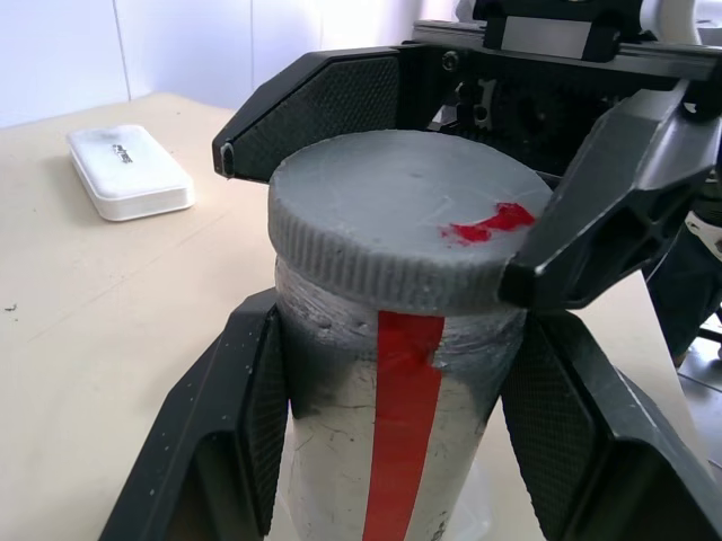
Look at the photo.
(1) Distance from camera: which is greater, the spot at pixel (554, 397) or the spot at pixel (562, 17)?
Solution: The spot at pixel (562, 17)
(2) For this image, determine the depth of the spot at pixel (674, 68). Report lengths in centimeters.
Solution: Approx. 8.1 centimetres
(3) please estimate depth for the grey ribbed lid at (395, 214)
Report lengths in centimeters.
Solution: Approx. 6.5 centimetres
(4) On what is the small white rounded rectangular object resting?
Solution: The small white object is resting on the pale beige tabletop.
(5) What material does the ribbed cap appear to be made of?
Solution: The ribbed cap appears to be made of plastic.
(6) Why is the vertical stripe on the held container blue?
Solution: The stripe is red, not blue.
